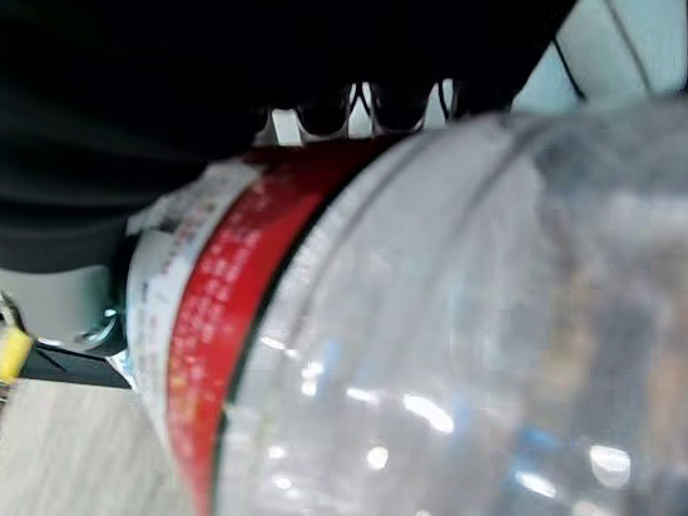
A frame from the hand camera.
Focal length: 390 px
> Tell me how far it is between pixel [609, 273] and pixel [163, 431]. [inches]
3.0 in
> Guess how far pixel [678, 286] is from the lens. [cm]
4.3 cm
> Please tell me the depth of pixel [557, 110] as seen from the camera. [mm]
319 mm
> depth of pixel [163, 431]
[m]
0.072 m
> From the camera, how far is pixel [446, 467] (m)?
0.042 m
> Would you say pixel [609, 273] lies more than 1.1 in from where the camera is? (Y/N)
Y
